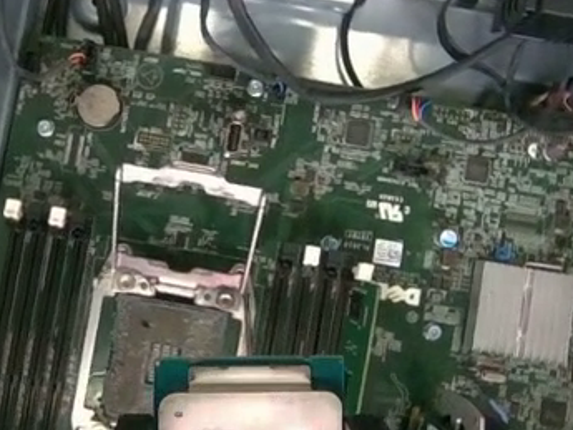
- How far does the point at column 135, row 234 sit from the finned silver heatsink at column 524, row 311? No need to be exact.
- 0.18 m.
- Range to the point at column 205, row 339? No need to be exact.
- 0.30 m.
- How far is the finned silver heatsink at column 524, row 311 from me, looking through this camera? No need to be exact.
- 0.31 m.
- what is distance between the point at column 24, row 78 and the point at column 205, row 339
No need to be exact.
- 0.14 m.
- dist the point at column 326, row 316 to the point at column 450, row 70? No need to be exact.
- 0.12 m.
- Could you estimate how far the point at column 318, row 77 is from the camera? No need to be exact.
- 0.33 m.
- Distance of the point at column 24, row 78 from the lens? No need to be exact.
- 0.29 m.
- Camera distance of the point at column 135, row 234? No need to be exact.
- 0.30 m.
